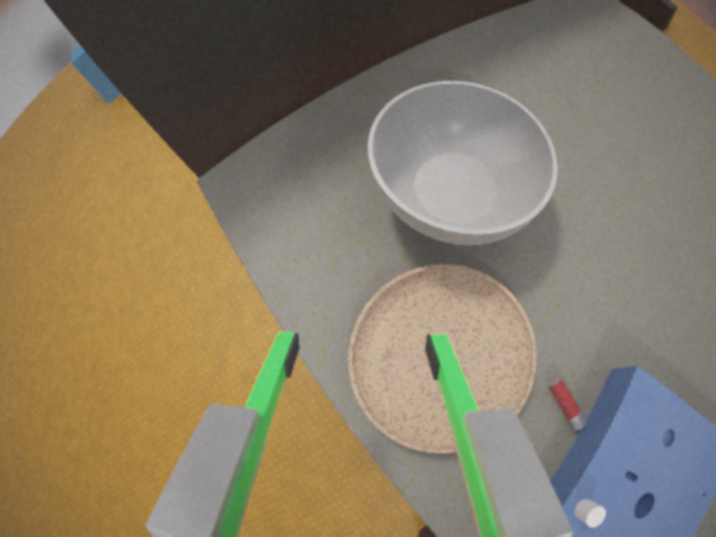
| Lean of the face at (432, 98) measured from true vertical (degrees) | 7 |
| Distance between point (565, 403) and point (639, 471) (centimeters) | 10 |
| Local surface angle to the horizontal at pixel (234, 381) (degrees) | 0 |
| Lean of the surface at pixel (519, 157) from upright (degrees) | 34 |
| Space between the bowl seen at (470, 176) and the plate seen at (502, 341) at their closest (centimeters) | 2 |
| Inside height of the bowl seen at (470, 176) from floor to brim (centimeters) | 7 |
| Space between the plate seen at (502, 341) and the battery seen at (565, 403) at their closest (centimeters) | 2 |
